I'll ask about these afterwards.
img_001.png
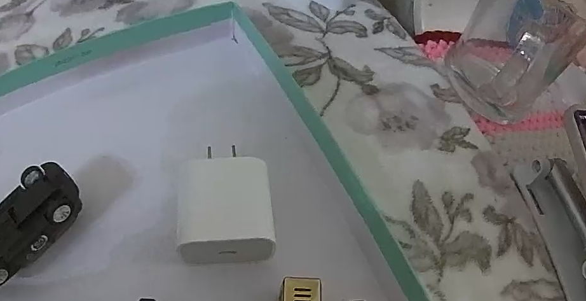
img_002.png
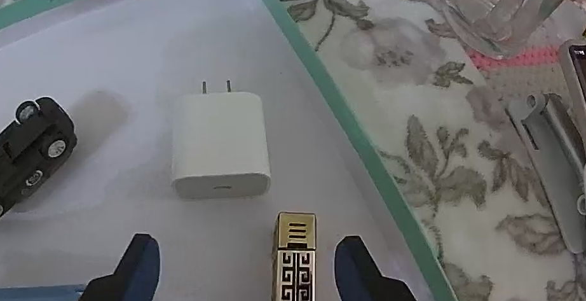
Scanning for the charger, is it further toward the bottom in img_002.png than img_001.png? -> no
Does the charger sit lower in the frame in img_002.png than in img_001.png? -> no
